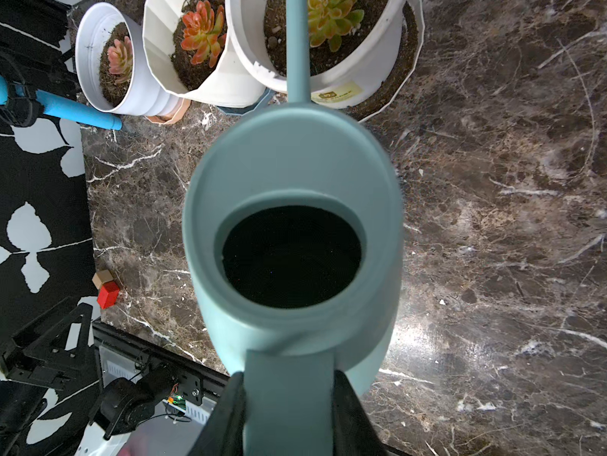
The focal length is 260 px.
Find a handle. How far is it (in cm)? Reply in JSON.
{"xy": [289, 383], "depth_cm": 7.3}
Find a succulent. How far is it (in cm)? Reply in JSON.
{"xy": [332, 18], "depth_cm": 23.3}
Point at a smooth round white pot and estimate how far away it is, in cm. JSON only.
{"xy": [147, 100], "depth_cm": 38.7}
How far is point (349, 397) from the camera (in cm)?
7.4
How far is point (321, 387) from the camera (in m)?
0.073
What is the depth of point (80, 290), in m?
0.689
